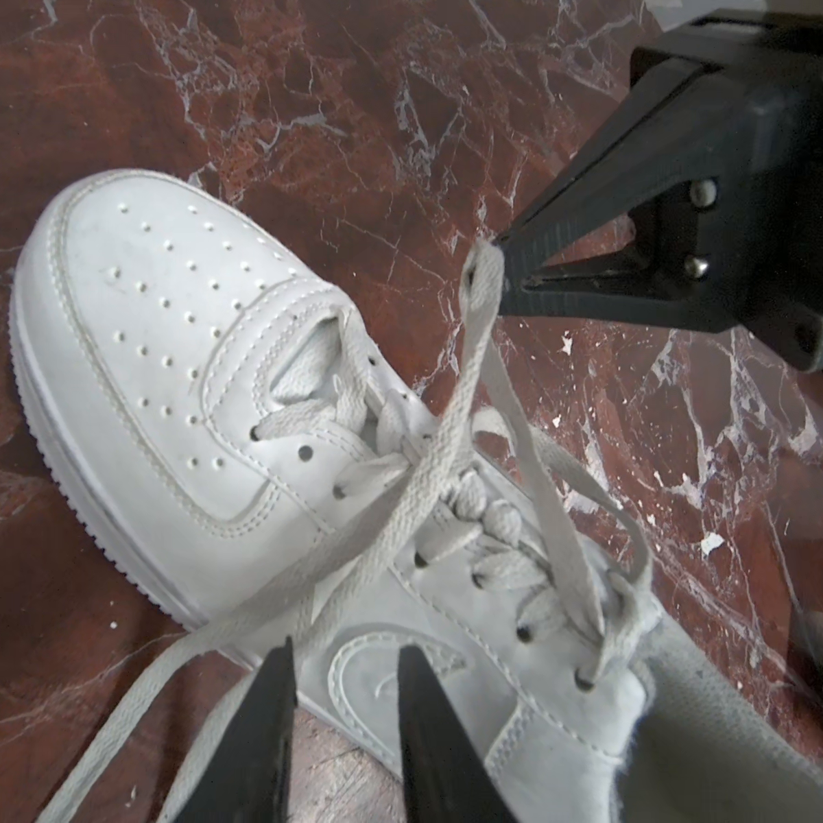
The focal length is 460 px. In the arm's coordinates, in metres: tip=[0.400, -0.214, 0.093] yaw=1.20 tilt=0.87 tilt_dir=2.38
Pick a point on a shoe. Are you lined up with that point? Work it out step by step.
Shoe: pixel (260, 472)
Spot straight below the gripper: (297, 657)
Gap right in the image ≈ -0.013 m
Gap up in the image ≈ 0.042 m
Image right, in the arm's axes = (cos(yaw), sin(yaw)) = (cos(1.20), sin(1.20)) = (0.362, 0.932)
Image up, in the arm's axes = (-sin(yaw), cos(yaw)) = (-0.932, 0.362)
Move = gap right × image right + gap up × image up = -0.013 × (0.362, 0.932) + 0.042 × (-0.932, 0.362) = (-0.044, 0.003) m
Goal = tip + move = (0.400, -0.214) + (-0.044, 0.003) = (0.356, -0.211) m
Length of the move = √((-0.044)² + 0.003²) = 0.044 m
Lined up (within 0.02 m)? 0.044 ≥ 0.02, so no
